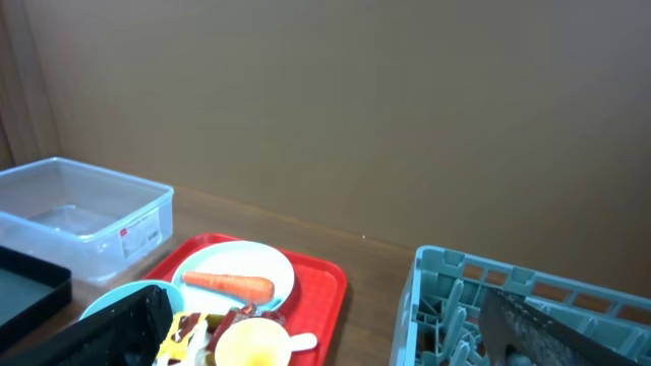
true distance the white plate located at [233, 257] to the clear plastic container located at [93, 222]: 31.0 centimetres
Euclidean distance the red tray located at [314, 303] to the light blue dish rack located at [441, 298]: 19.9 centimetres
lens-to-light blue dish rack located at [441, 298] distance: 51.5 centimetres
